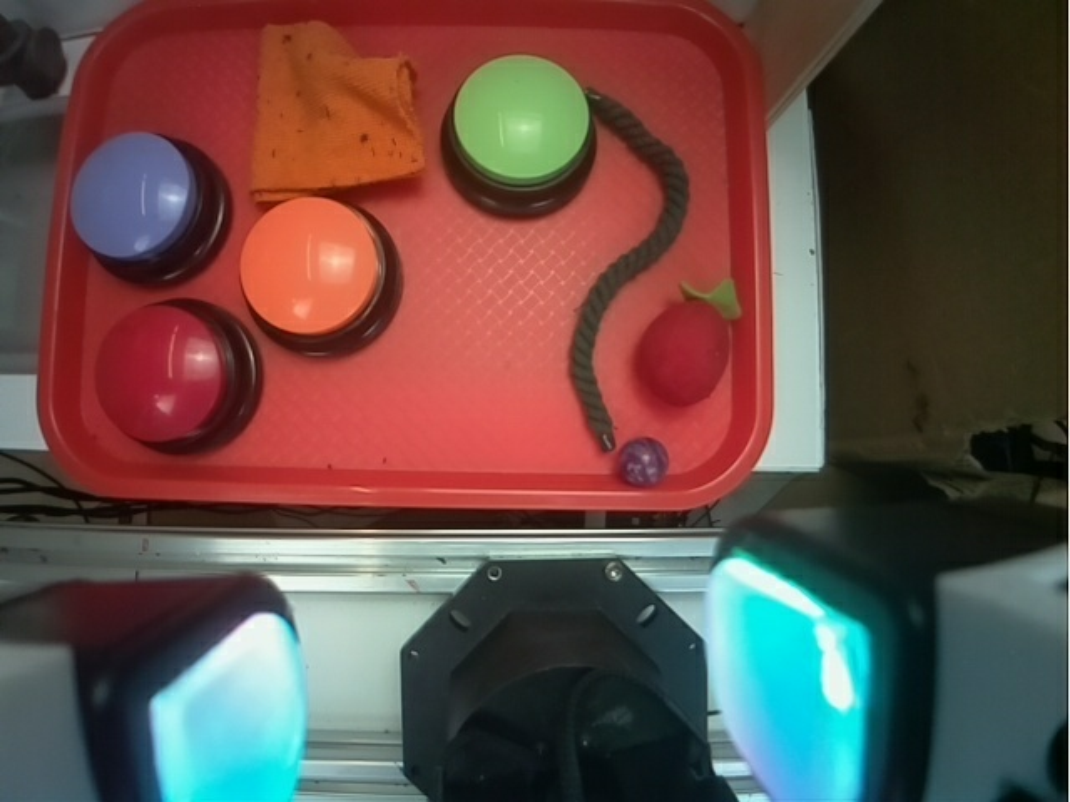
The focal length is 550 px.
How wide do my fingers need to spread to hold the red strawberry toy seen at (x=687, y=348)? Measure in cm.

approximately 4.1 cm

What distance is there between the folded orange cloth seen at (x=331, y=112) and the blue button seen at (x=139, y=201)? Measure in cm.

approximately 10.9 cm

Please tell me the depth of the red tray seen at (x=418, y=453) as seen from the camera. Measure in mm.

approximately 294 mm

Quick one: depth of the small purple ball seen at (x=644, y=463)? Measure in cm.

approximately 28.1 cm

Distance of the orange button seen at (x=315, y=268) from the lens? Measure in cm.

approximately 26.8 cm

